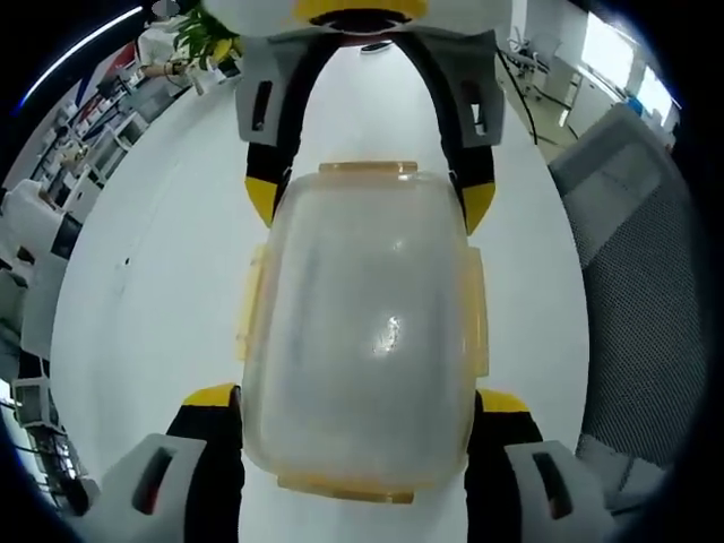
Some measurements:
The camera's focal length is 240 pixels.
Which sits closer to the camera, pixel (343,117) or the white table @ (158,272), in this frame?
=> The white table @ (158,272)
